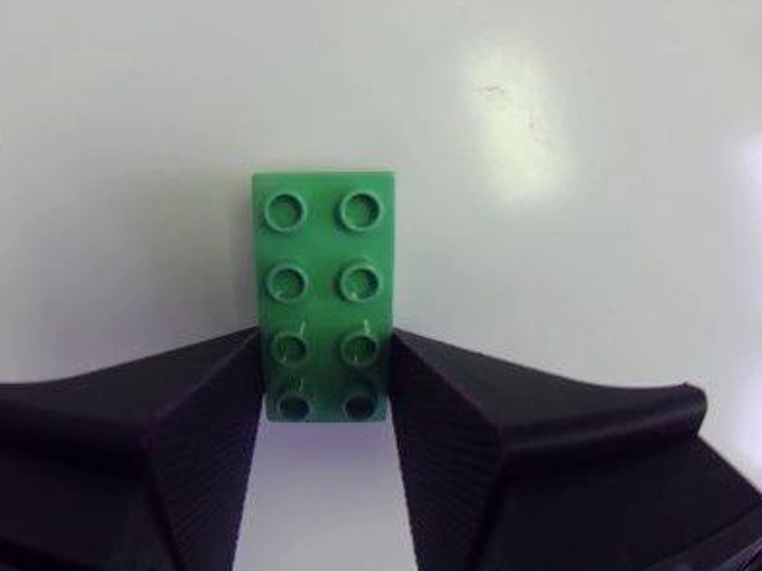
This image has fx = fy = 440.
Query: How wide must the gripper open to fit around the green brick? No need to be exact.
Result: 33 millimeters
